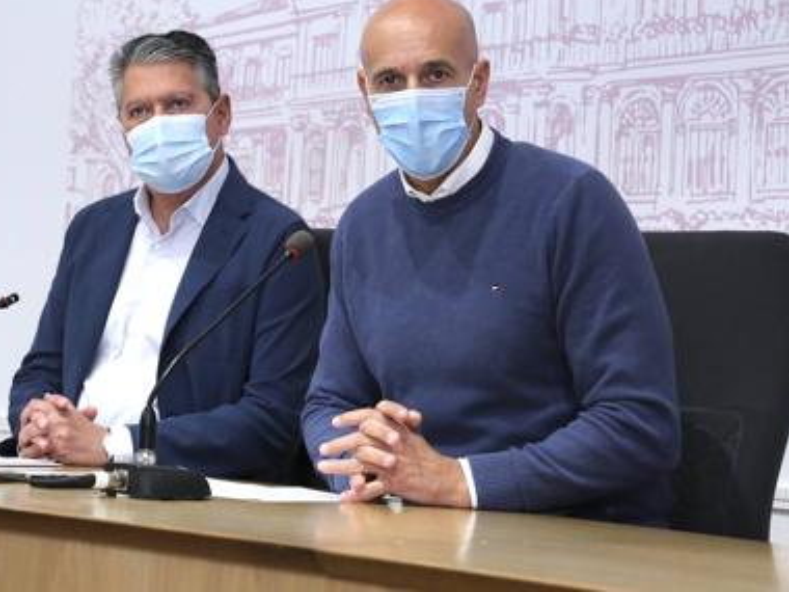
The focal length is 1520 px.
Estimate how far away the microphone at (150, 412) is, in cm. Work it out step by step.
Edges: (297, 229), (179, 498)
Real span across the view ≈ 34.8 cm
Span in pixels = √((297 − 179)² + (498 − 229)²) = 294 px
Depth = focal length × real span / span in pixels = 1520 × 34.8 / 294 = 179.9 cm
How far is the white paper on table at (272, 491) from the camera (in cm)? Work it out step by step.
Edges: (209, 487), (339, 500)
Real span across the view ≈ 17.0 cm
Span in pixels = √((339 − 209)² + (500 − 487)²) = 131 px
Depth = focal length × real span / span in pixels = 1520 × 17.0 / 131 = 197.3 cm
